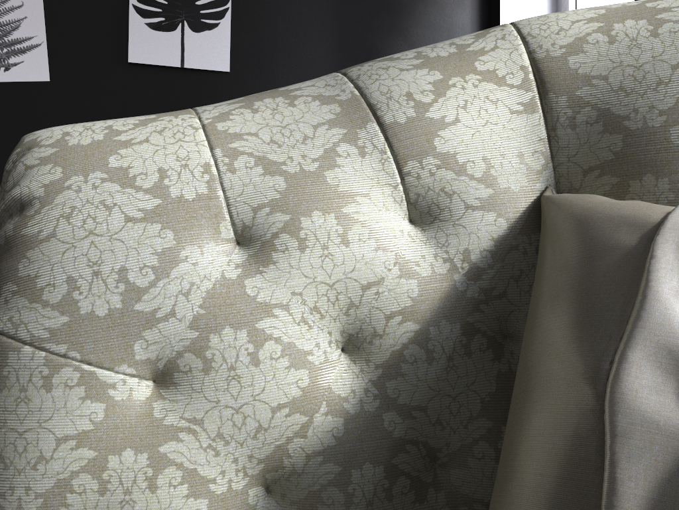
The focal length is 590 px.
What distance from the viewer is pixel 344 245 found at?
0.69 meters

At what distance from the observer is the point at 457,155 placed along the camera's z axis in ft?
2.37

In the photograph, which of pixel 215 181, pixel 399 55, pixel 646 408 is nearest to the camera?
pixel 646 408

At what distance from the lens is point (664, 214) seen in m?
0.56

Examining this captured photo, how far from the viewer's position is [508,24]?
33.6 inches

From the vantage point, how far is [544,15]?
846 millimetres

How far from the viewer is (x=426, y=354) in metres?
0.68

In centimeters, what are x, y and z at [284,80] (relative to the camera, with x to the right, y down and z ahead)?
(-24, -80, 254)

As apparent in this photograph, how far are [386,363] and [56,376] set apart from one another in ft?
1.16

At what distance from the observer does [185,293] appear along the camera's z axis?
25.2 inches

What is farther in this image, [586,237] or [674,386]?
[586,237]

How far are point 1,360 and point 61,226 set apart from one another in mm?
152

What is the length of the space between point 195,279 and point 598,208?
1.43 feet

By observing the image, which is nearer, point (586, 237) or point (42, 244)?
point (586, 237)

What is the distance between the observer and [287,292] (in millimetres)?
665

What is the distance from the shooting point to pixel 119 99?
7.77ft

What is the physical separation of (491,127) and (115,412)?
55 cm

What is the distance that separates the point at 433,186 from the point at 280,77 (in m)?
1.99

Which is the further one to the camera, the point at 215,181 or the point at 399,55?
the point at 399,55

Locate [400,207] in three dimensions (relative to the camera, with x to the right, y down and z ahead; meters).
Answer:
(0.08, -0.07, 0.73)

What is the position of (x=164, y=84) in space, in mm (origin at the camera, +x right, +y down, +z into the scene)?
(-720, -749, 2413)

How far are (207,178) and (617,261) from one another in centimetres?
44

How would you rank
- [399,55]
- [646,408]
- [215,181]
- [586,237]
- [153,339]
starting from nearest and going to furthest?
1. [646,408]
2. [586,237]
3. [153,339]
4. [215,181]
5. [399,55]
